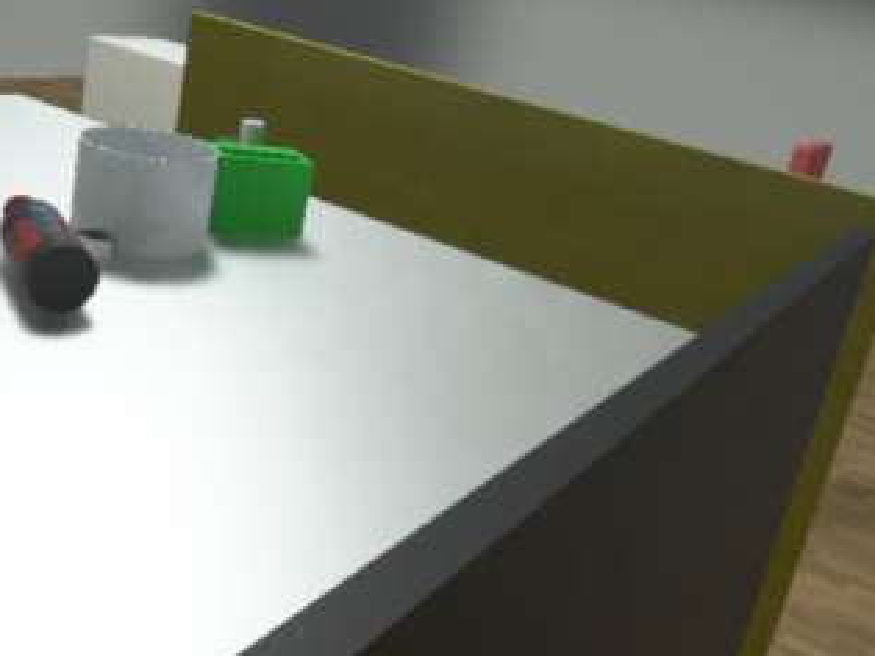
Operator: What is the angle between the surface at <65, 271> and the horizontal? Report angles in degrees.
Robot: 90 deg.
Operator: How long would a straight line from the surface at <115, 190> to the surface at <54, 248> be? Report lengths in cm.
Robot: 16.6 centimetres.
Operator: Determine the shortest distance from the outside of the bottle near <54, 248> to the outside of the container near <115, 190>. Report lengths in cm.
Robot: 3.9 centimetres.
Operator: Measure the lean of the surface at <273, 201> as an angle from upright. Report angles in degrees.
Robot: 0 deg.
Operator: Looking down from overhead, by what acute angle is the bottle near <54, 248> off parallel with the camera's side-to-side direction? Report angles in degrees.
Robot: 59 deg.
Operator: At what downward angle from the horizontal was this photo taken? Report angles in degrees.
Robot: 19 deg.
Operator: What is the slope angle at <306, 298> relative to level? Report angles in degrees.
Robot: 0 deg.
